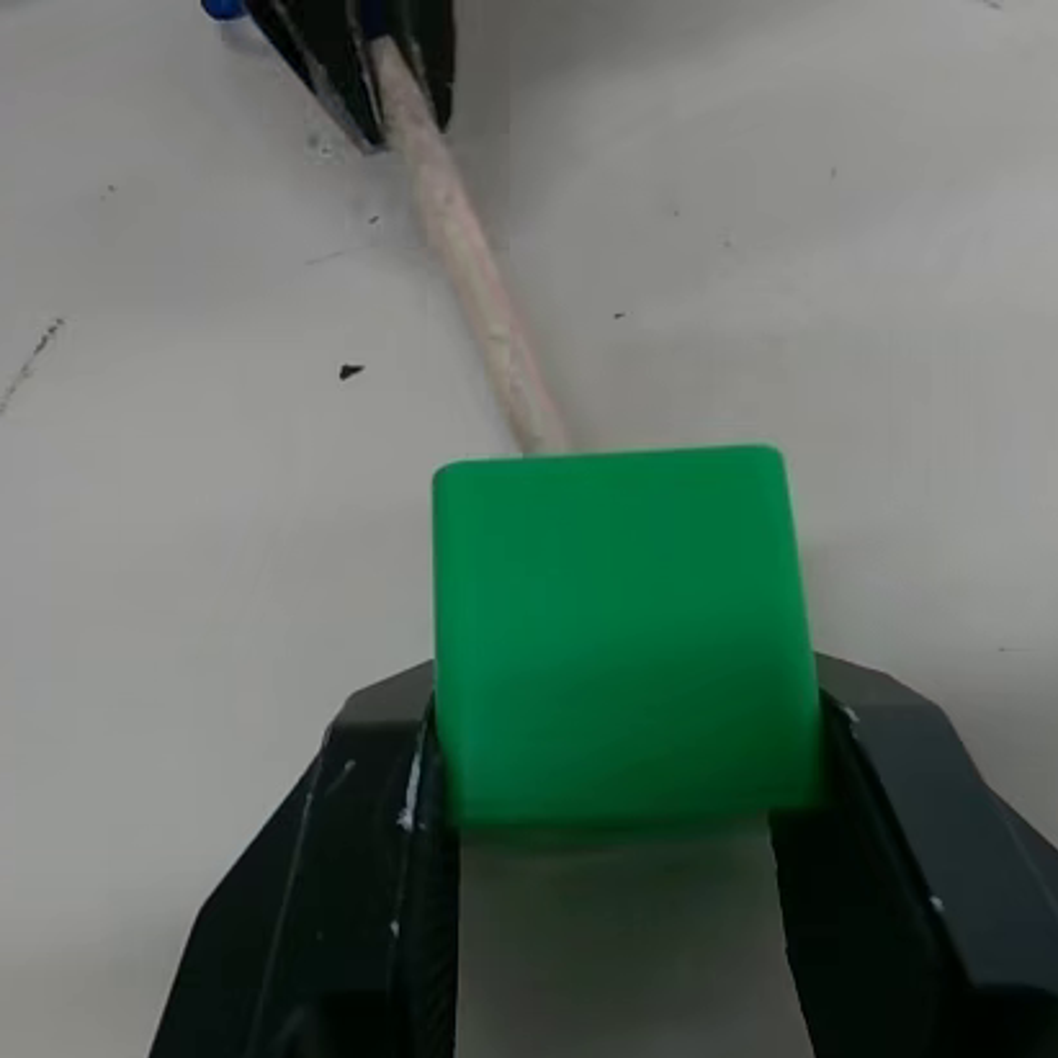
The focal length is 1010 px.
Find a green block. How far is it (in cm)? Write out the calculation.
Position in the image: (626, 683)
Edge pixels: (614, 453), (633, 823)
Span in the image = √((633 − 614)² + (823 − 453)²) = 370 px
Actual span ≈ 2.8 cm
Distance from the camera = focal length × actual span ÷ span in the image = 1010 × 2.8 ÷ 370 = 7.6 cm
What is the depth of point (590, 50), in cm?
12.1
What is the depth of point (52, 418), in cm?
11.1
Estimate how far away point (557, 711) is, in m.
0.07
